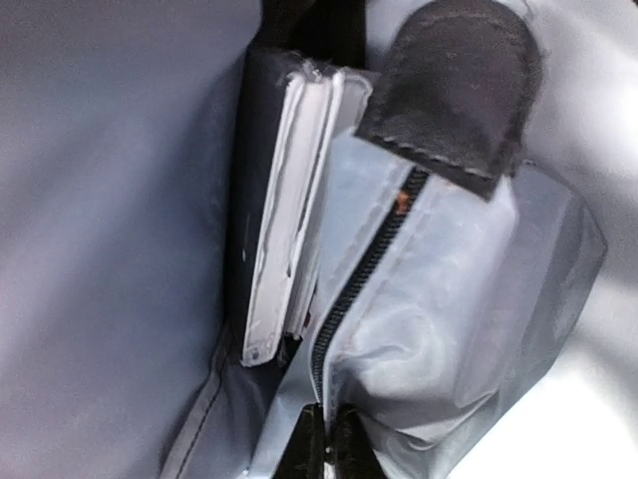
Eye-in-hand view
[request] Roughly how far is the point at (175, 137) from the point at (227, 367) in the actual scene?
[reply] Around 0.123m.
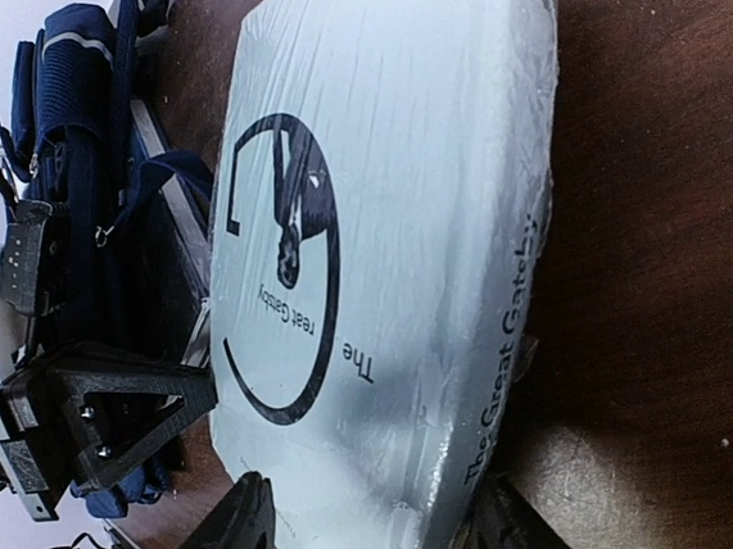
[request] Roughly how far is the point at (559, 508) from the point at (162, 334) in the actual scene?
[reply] Around 0.220m.
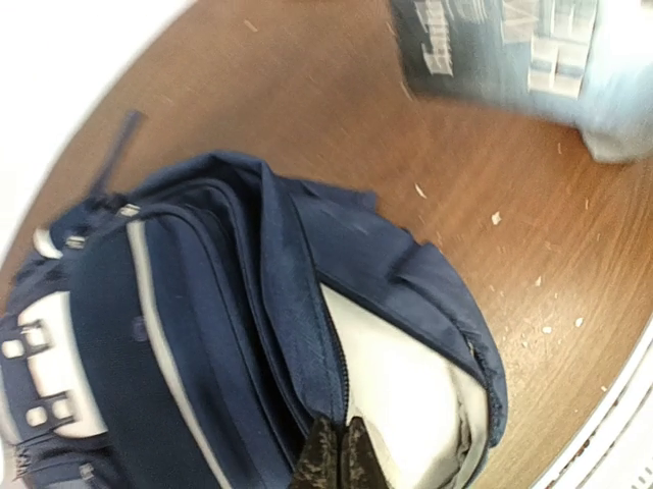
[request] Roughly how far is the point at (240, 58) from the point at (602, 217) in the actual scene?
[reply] Around 0.422m.
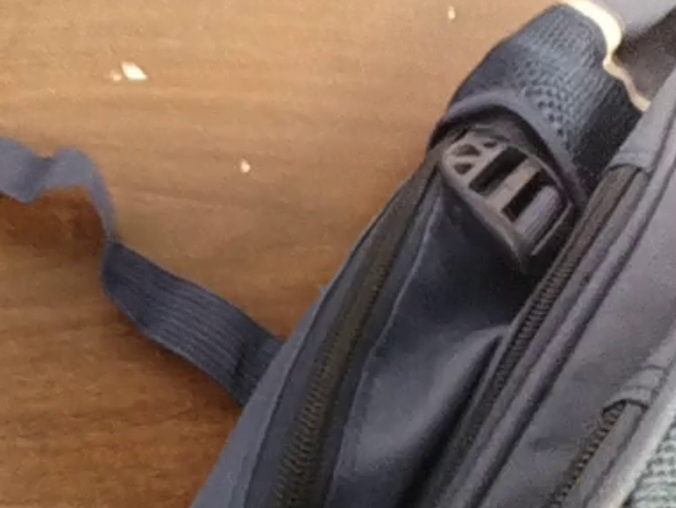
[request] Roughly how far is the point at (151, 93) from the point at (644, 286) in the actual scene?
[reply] Around 0.168m.
